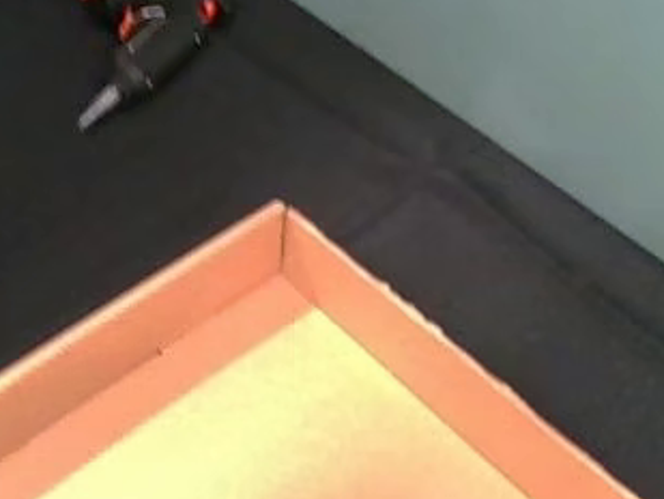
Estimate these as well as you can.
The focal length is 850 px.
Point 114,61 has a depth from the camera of 16.7 inches.
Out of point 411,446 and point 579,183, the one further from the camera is point 579,183.
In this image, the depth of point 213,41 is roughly 18.5 inches.
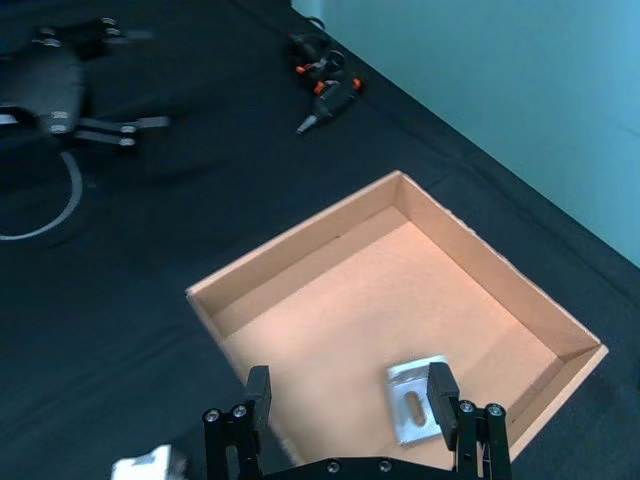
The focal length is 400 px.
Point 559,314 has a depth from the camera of 10.8 inches.
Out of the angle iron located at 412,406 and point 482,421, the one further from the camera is the angle iron located at 412,406.
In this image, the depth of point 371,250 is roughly 13.3 inches.
